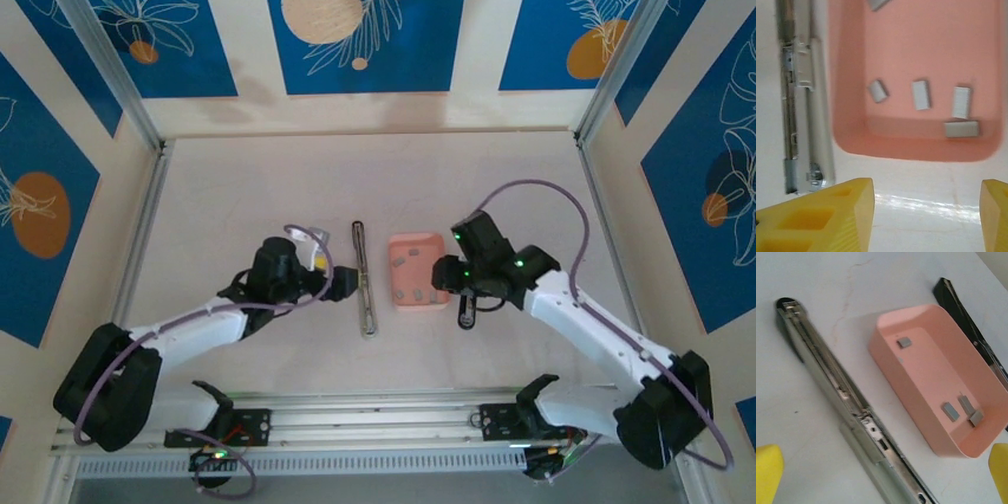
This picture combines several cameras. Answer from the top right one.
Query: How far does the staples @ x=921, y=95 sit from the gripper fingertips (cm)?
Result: 13.9 centimetres
